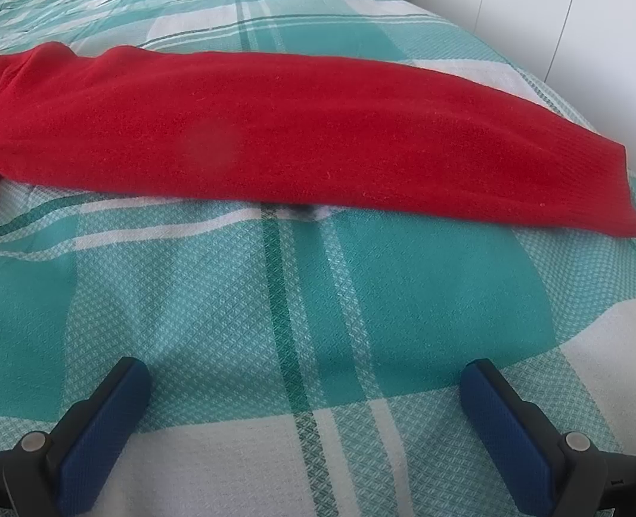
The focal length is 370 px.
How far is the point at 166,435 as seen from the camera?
87 millimetres

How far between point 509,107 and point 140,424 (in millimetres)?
213

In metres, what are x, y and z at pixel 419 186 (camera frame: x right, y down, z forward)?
(0.040, -0.028, 0.137)

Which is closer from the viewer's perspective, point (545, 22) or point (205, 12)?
point (205, 12)

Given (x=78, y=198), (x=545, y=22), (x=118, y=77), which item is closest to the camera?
(x=78, y=198)

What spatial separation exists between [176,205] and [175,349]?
0.195 feet

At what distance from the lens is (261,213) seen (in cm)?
13.4

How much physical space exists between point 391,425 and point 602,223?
141mm

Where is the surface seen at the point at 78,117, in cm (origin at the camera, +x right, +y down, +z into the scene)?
(-12.7, -7.6, 15.5)

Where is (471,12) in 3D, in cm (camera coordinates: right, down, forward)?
(56.6, -88.4, 102.3)

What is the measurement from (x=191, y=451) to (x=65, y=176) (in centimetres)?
13.4

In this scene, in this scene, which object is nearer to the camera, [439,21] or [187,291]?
[187,291]

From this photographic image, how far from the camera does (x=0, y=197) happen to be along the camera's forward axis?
0.135 m

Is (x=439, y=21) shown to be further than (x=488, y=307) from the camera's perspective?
Yes

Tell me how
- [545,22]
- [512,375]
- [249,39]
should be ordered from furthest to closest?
[545,22], [249,39], [512,375]

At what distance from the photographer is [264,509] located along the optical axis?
71mm

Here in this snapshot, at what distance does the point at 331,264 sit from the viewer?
0.393 feet

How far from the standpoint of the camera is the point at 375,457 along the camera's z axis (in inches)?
3.22

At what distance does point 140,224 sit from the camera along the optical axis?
12.8 cm

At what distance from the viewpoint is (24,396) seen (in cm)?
8.3

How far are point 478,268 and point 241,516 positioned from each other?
0.344 feet

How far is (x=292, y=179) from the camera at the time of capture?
0.137 metres

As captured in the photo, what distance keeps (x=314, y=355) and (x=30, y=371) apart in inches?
3.69
